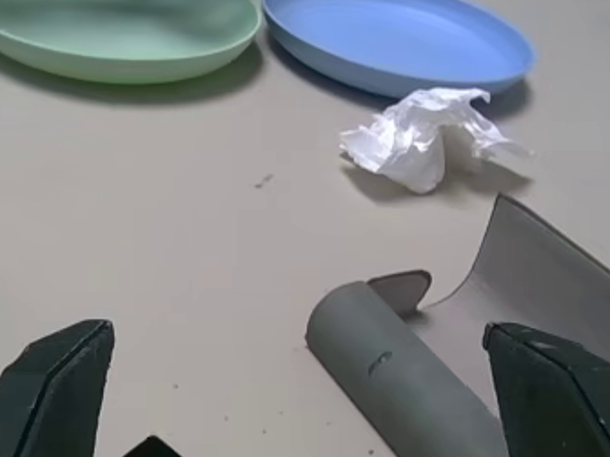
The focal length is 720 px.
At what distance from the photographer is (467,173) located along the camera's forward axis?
1.334ft

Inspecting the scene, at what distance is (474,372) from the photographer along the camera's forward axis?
272 mm

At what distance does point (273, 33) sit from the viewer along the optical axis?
0.485 m

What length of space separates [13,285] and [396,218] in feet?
0.595

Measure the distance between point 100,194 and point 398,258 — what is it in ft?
0.439

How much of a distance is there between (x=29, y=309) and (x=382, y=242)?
16.0 centimetres

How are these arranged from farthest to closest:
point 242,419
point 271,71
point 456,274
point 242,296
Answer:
point 271,71, point 456,274, point 242,296, point 242,419

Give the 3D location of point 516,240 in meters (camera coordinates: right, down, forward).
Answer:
(0.081, 0.005, 0.287)

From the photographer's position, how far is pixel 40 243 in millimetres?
273

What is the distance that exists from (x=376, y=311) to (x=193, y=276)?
75 mm

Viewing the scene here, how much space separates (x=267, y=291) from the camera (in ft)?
0.930

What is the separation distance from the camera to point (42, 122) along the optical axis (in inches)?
13.66

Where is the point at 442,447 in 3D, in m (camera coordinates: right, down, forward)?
(0.042, 0.067, 0.220)

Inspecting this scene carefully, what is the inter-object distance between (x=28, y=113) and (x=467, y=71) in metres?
0.304

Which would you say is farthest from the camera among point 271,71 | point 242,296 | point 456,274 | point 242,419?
point 271,71

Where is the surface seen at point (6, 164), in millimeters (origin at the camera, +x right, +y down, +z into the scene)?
(-133, -29, 310)

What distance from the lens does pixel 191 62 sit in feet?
1.323

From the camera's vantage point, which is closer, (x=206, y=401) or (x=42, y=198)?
(x=206, y=401)

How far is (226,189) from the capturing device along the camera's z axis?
336 millimetres

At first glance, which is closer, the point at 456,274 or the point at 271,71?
the point at 456,274

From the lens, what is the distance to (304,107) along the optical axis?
42.8cm

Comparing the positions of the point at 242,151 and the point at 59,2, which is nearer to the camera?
the point at 242,151

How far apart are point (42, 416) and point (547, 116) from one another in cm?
46.4
